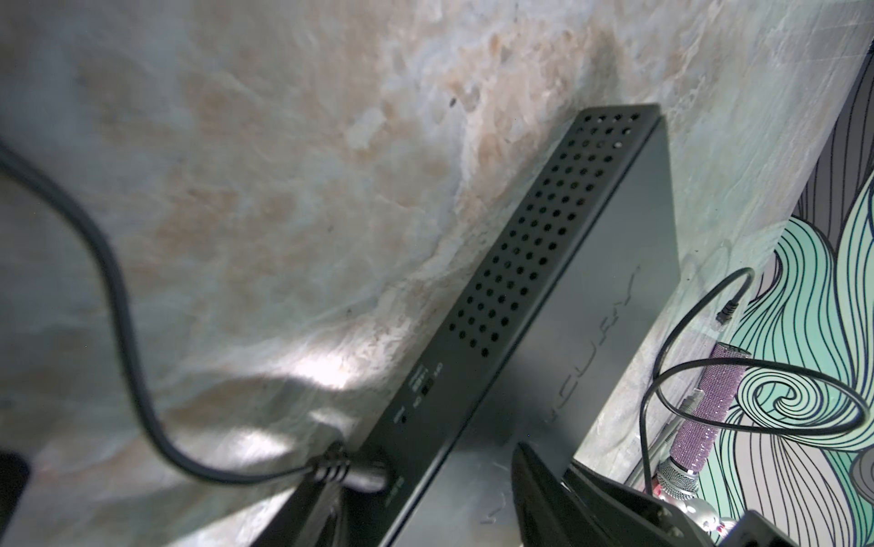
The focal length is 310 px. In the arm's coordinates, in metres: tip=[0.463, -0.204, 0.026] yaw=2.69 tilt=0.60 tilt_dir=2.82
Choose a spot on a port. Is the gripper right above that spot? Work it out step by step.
Port: pixel (391, 475)
Spot straight below the gripper: (427, 458)
Offset right in the image ≈ -0.012 m
Offset up in the image ≈ 0.000 m
Image right, in the arm's axes = (cos(yaw), sin(yaw)) = (cos(2.69), sin(2.69)) = (-0.900, 0.436)
Image up, in the arm's axes = (-sin(yaw), cos(yaw)) = (-0.436, -0.900)
Move = offset right × image right + offset up × image up = -0.012 × (-0.900, 0.436) + 0.000 × (-0.436, -0.900) = (0.011, -0.005) m
New position = tip + move = (0.463, -0.204) + (0.011, -0.005) = (0.474, -0.209) m
Distance to move = √(0.011² + (-0.005)²) = 0.012 m
Lined up (within 0.02 m)? 0.012 < 0.02, so yes
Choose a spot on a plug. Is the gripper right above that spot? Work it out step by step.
Plug: pixel (353, 472)
Spot straight below the gripper: (427, 458)
Offset right in the image ≈ -0.022 m
Offset up in the image ≈ 0.006 m (measured in the arm's xy plane; from this camera angle, the point appears below the landing spot)
Image right, in the arm's axes = (cos(yaw), sin(yaw)) = (cos(2.69), sin(2.69)) = (-0.900, 0.436)
Image up, in the arm's axes = (-sin(yaw), cos(yaw)) = (-0.436, -0.900)
Move = offset right × image right + offset up × image up = -0.022 × (-0.900, 0.436) + 0.006 × (-0.436, -0.900) = (0.017, -0.015) m
New position = tip + move = (0.463, -0.204) + (0.017, -0.015) = (0.480, -0.219) m
Distance to move = √(0.017² + (-0.015)²) = 0.023 m
Lined up (within 0.02 m)? 0.023 ≥ 0.02, so no
